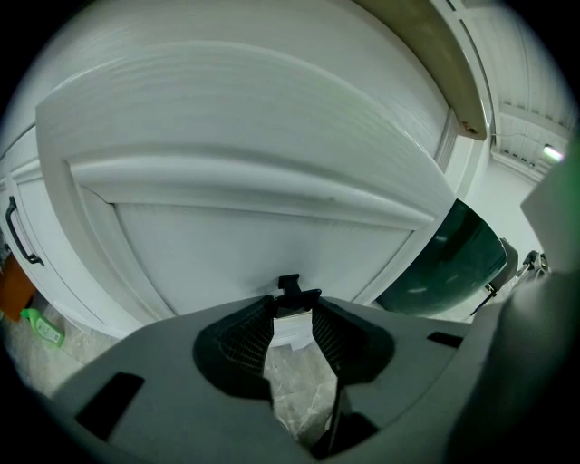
* **point x=385, y=295 depth (from camera):** 26 inches
